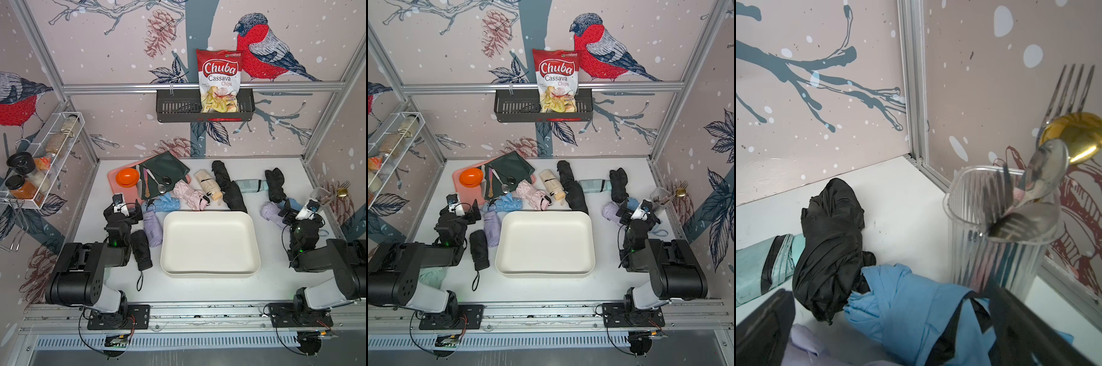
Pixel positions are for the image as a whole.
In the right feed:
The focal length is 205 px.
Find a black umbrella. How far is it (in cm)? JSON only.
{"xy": [830, 247], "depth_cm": 21.3}
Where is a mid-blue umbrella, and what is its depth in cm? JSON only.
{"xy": [912, 304], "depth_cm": 16.8}
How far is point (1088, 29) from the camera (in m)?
0.189
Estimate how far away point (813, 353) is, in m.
0.155
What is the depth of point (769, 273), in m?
0.241
